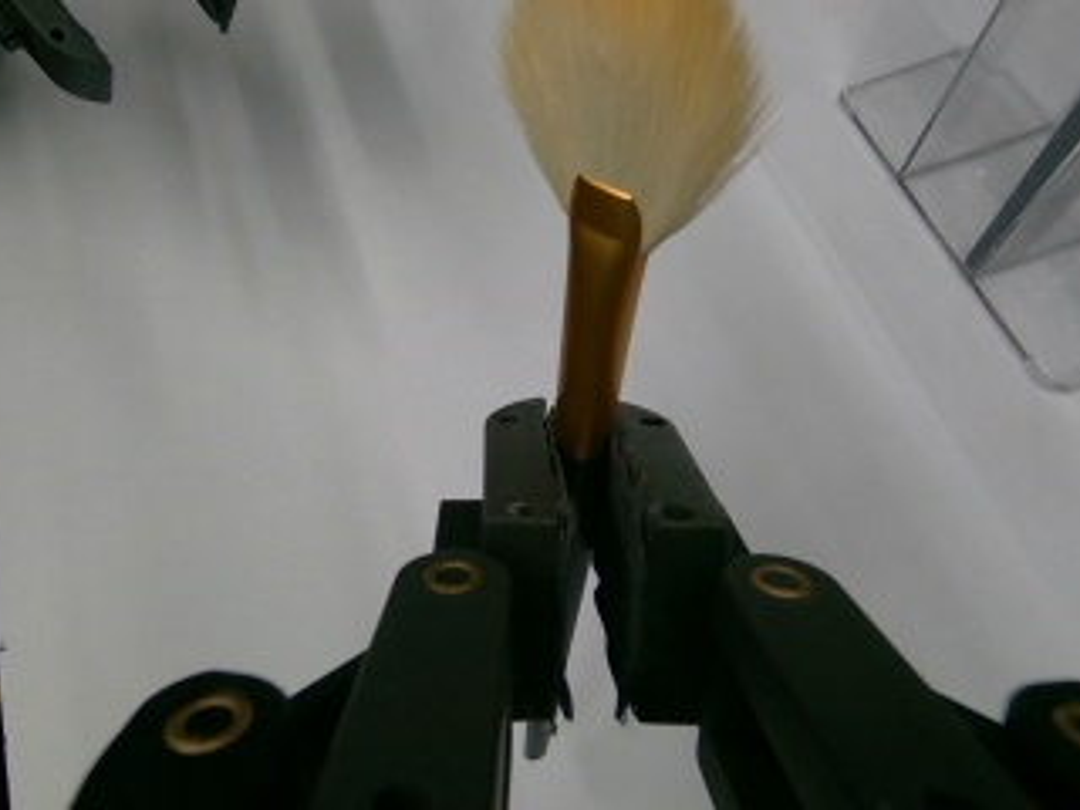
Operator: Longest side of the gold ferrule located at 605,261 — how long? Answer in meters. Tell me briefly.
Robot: That's around 0.034 m.
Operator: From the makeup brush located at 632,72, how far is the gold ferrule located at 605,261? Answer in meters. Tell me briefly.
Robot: Somewhere around 0.020 m.
